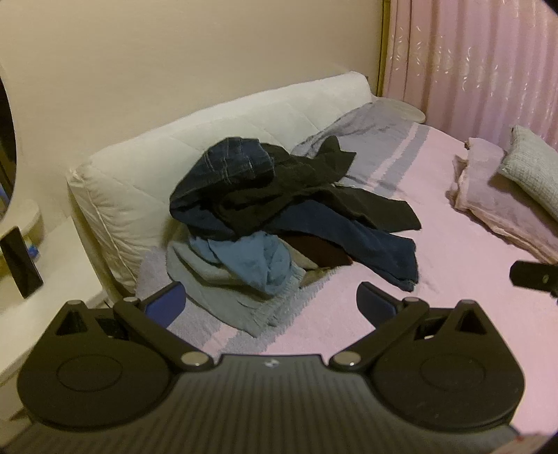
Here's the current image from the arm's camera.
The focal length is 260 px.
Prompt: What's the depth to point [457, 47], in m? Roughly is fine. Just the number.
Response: 0.94

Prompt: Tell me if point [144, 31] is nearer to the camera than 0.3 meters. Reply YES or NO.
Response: NO

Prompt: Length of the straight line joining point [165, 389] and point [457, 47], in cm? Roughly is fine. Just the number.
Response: 171

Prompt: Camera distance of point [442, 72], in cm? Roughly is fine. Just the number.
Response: 110

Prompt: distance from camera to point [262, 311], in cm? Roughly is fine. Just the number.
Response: 51

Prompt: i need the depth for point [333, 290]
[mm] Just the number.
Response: 567

